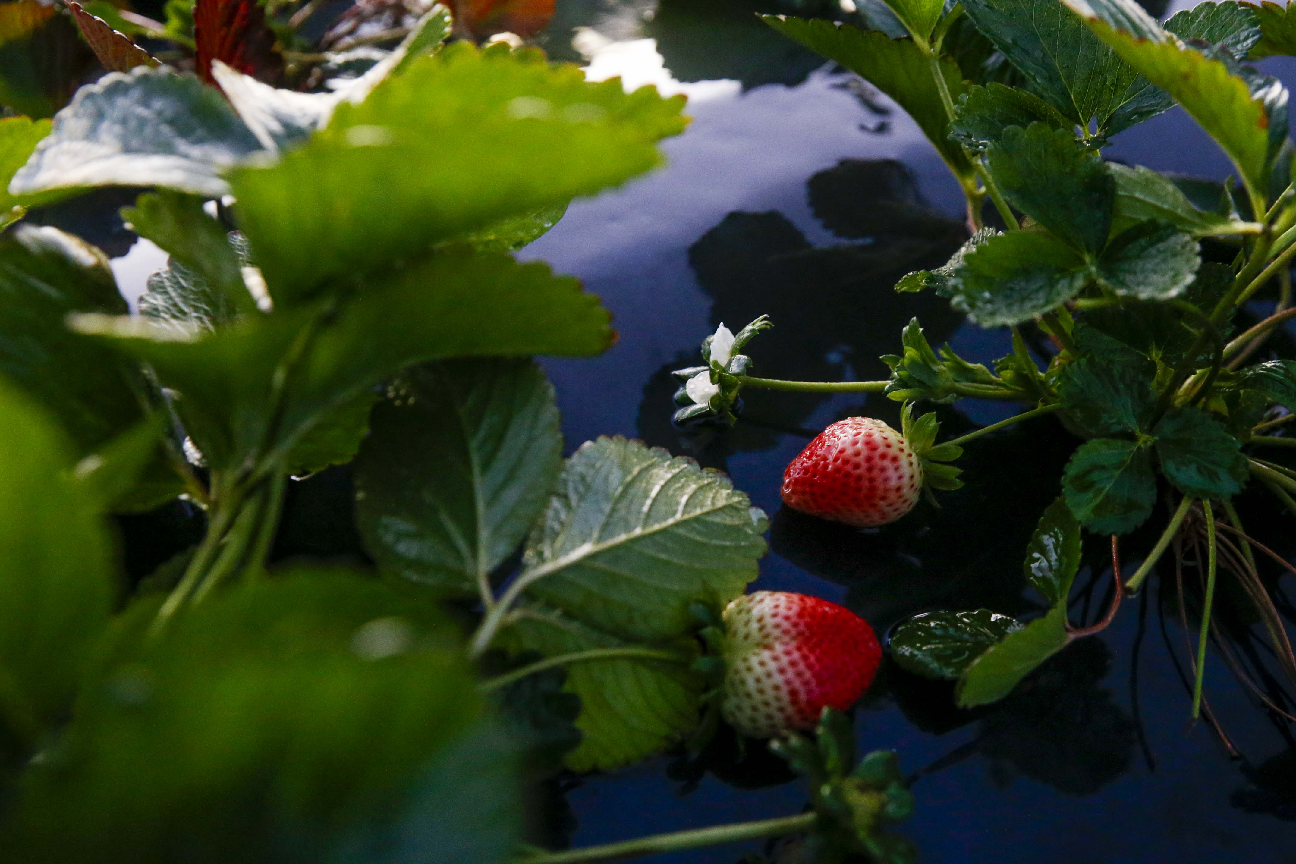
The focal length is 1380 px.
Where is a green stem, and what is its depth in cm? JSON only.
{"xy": [585, 660], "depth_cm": 28.7}
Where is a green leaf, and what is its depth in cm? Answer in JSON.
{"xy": [357, 345], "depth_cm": 24.0}
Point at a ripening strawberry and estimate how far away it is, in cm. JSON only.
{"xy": [792, 661], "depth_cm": 30.6}
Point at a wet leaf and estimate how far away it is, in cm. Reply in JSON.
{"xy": [456, 469], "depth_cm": 29.0}
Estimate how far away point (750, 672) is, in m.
0.305
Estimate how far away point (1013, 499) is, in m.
0.380
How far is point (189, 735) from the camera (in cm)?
19.5
